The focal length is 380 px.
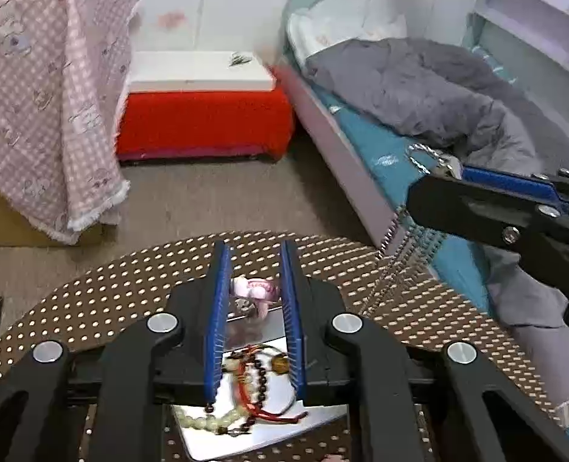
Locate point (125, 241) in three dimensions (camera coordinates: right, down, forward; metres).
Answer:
(-0.525, 0.049, 1.181)

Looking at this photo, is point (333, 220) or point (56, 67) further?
point (333, 220)

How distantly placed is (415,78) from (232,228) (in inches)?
34.58

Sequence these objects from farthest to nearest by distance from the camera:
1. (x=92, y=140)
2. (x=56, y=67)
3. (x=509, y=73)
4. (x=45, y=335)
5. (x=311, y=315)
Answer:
(x=509, y=73), (x=92, y=140), (x=56, y=67), (x=45, y=335), (x=311, y=315)

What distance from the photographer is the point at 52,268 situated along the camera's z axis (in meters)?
1.031

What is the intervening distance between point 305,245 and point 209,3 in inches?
52.64

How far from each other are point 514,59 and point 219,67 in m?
1.540

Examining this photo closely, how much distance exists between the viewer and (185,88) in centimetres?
125.8

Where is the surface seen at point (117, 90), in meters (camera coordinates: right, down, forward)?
(-0.567, -0.462, 1.118)

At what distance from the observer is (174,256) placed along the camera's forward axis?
1.184ft

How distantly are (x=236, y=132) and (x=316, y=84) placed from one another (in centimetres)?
36.2

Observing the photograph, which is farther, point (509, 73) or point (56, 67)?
point (509, 73)

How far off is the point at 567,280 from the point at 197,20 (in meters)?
1.602

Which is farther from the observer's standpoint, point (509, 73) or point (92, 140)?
point (509, 73)

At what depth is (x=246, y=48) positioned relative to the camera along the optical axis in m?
1.520

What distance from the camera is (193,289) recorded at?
9.6cm

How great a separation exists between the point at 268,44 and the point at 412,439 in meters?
1.714

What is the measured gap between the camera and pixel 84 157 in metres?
0.770

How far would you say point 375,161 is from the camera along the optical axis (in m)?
1.054

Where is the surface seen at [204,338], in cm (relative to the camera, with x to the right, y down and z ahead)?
(-1.7, 2.5, 8.1)

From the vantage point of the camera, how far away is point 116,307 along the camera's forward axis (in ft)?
1.006

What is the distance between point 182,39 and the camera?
1.389 m

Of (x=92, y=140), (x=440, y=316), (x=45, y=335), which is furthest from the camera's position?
(x=92, y=140)
